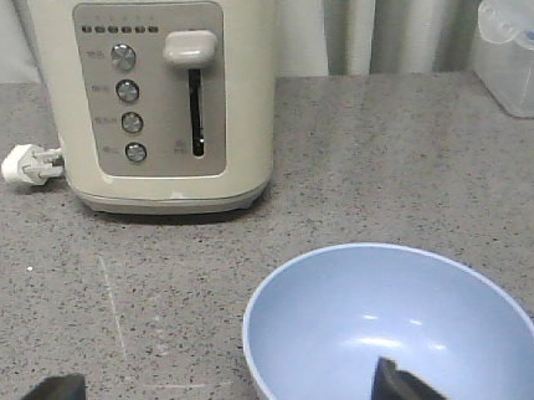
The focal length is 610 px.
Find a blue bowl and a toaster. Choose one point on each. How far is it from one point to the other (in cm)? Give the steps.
Blue bowl: pixel (340, 307), depth ~ 33.3 cm
Toaster: pixel (162, 86), depth ~ 35.9 cm
Difference in the image plane ~ 16.3 cm
Depth difference = 35.9 - 33.3 = 2.6 cm
Distance = sqrt(difference in the image plane**2 + depth difference**2) = sqrt(16.3**2 + 2.6**2) = 16.5 cm
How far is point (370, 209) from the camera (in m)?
0.445
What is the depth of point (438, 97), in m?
0.581
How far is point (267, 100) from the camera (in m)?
0.385
